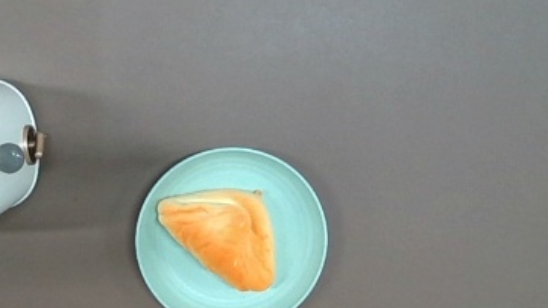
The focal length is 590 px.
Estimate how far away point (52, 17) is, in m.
0.593
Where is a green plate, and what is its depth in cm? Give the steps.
Location: (181, 282)
Edges: (165, 306), (298, 173)
Size in the image = √((298 − 165)² + (306 − 173)²) = 188 px
Physical size ≈ 19.9 cm
Depth = focal length × physical size / size in the image = 590 × 19.9 / 188 = 62.5 cm
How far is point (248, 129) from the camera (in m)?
0.615
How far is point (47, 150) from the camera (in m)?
0.615
